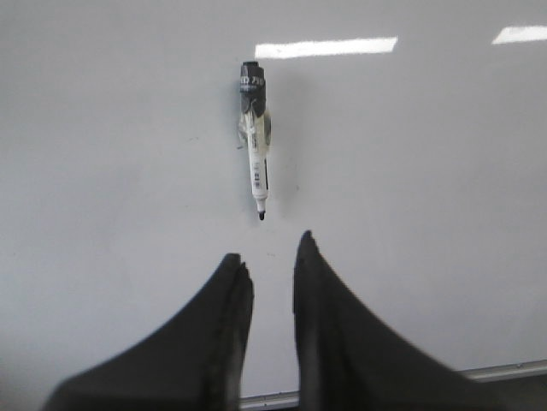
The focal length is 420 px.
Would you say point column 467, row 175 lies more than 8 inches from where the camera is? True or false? true
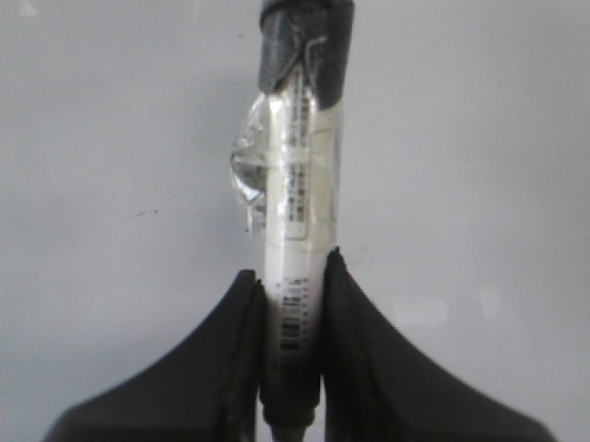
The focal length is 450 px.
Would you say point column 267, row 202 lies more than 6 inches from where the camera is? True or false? false
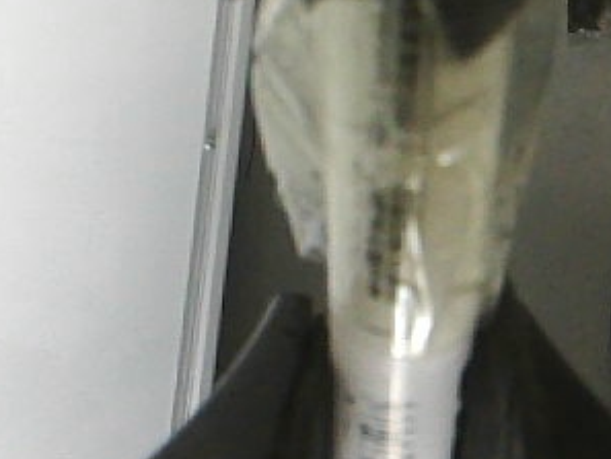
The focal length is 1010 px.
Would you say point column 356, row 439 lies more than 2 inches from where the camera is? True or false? true
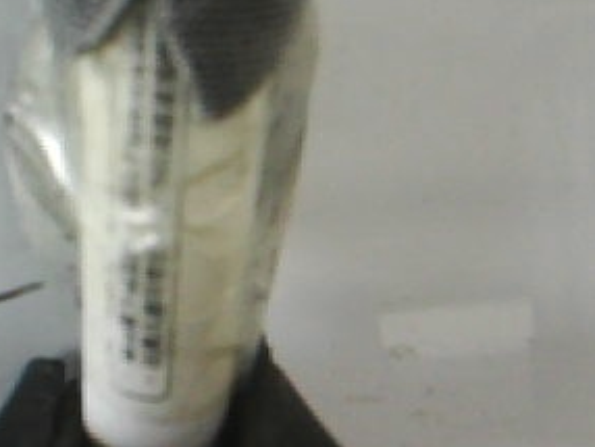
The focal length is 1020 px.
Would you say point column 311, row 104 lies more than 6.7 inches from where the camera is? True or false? false
